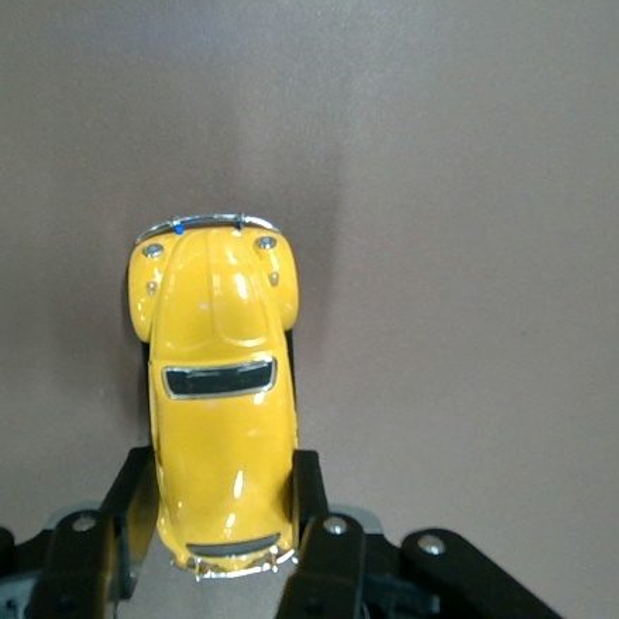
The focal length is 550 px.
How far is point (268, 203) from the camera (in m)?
0.165
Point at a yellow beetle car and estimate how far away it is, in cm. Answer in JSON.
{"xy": [210, 277], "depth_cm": 13.9}
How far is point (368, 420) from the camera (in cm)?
18.0
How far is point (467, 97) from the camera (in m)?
0.168
